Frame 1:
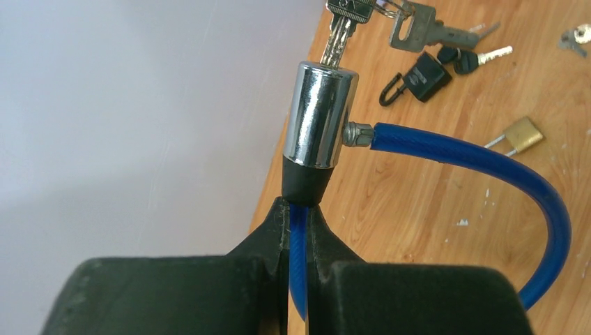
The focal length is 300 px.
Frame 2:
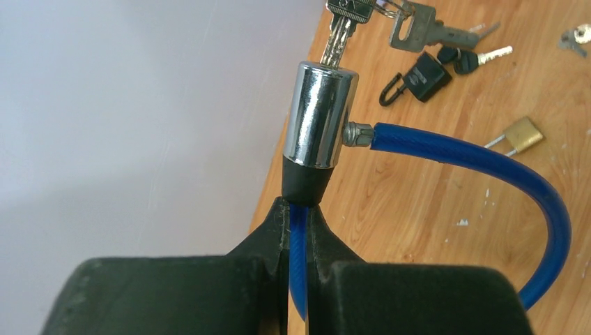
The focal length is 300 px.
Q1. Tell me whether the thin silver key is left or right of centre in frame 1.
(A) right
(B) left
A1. A

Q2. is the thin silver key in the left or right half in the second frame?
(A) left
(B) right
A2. B

